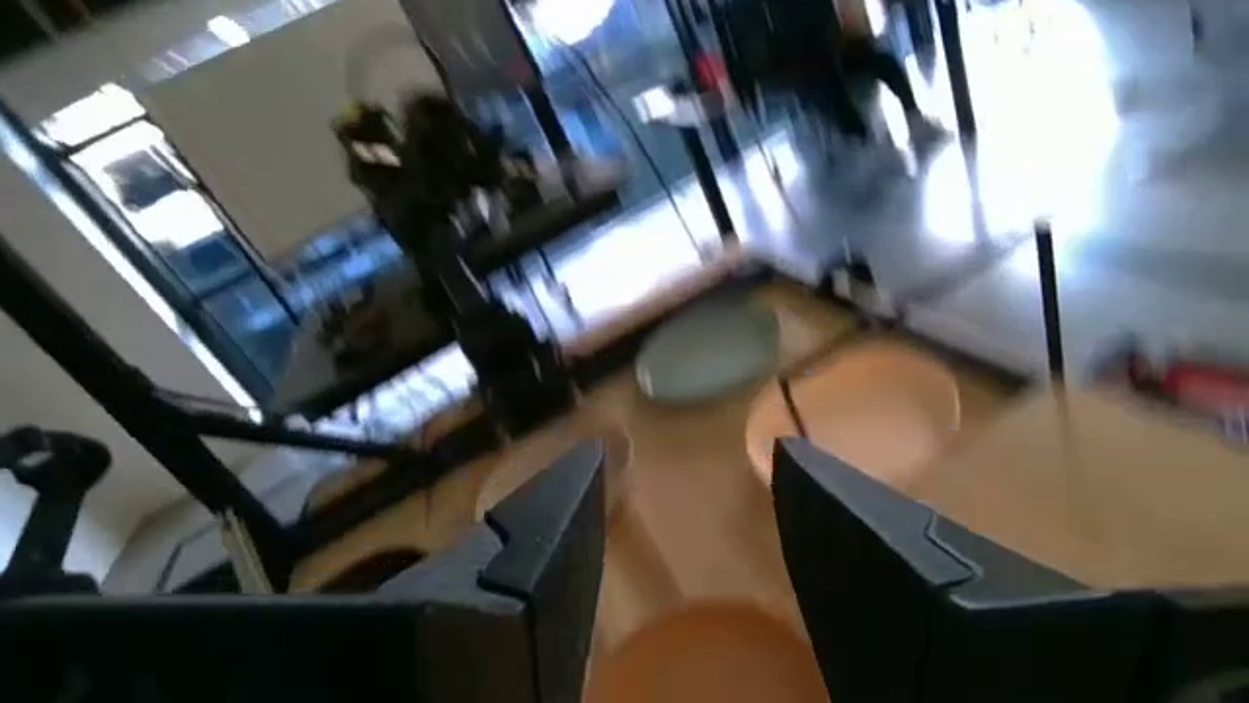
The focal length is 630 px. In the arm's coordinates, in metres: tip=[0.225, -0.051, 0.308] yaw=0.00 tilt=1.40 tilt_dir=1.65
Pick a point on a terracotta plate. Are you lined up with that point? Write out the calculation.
Terracotta plate: pixel (693, 655)
Spot straight below the gripper: below the picture
Gap right in the picture ≈ -0.125 m
Gap up in the picture ≈ 0.195 m
Picture right, in the arm's axes = (cos(yaw), sin(yaw)) = (cos(0.00), sin(0.00)) = (1.000, 0.000)
Picture up, in the arm's axes = (-sin(yaw), cos(yaw)) = (0.000, 1.000)
Move = gap right × picture right + gap up × picture up = -0.125 × (1.000, 0.000) + 0.195 × (0.000, 1.000) = (-0.125, 0.195) m
New position = tip + move = (0.225, -0.051) + (-0.125, 0.195) = (0.100, 0.144) m
Length of the move = √((-0.125)² + 0.195²) = 0.232 m
Lined up (within 0.02 m)? 0.232 ≥ 0.02, so no
